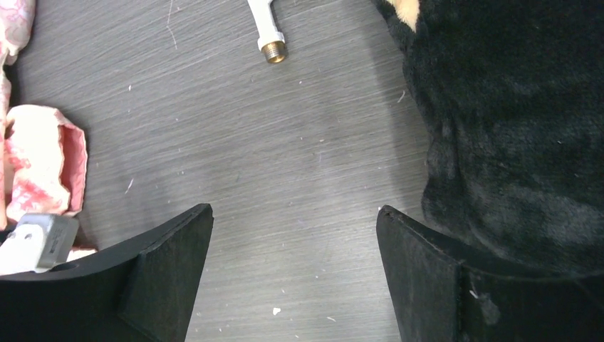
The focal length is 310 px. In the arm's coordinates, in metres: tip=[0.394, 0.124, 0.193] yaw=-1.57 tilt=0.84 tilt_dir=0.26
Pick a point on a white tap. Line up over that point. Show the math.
White tap: pixel (271, 40)
Where the gripper would land: (341, 180)
Gap right in the picture ≈ -0.065 m
Gap up in the picture ≈ 0.137 m
Picture right, in the arm's axes = (cos(yaw), sin(yaw)) = (cos(-1.57), sin(-1.57)) = (0.001, -1.000)
Picture up, in the arm's axes = (-sin(yaw), cos(yaw)) = (1.000, 0.001)
Move = gap right × picture right + gap up × picture up = -0.065 × (0.001, -1.000) + 0.137 × (1.000, 0.001) = (0.137, 0.065) m
New position = tip + move = (0.394, 0.124) + (0.137, 0.065) = (0.531, 0.189) m
Length of the move = √(0.137² + 0.065²) = 0.152 m
Lined up already (within 0.02 m)? 0.152 ≥ 0.02, so no
